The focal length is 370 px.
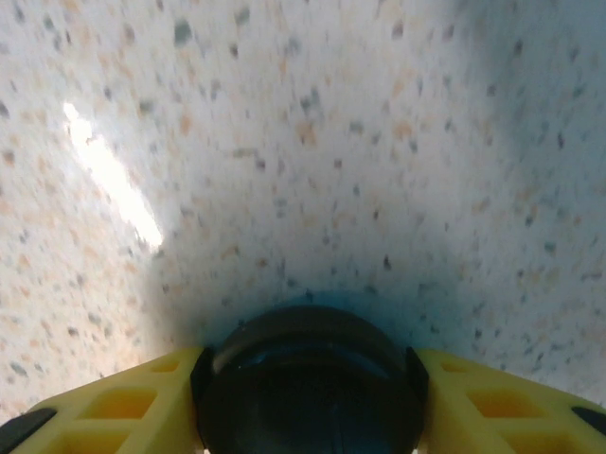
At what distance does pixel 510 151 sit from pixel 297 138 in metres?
0.04

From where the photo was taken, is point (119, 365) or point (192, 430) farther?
point (119, 365)

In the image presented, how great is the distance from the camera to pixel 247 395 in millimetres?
74

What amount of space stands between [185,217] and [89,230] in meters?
0.02

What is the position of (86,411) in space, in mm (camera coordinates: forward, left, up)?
(63, 37, -31)

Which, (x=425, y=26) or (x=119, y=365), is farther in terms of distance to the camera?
(x=119, y=365)

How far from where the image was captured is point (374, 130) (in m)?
0.08

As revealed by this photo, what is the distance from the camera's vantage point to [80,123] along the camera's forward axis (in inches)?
2.94

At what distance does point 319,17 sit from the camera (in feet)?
0.23

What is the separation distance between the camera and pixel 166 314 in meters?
0.09

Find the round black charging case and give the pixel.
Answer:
[308,392]

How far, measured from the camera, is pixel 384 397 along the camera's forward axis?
7.2 centimetres

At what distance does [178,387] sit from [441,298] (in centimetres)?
6.1

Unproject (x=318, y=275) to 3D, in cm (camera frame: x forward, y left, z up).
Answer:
(8.6, -0.3, -1.0)

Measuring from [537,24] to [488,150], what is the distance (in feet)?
0.08

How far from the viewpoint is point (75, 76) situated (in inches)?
2.82

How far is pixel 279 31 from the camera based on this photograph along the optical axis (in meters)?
0.07
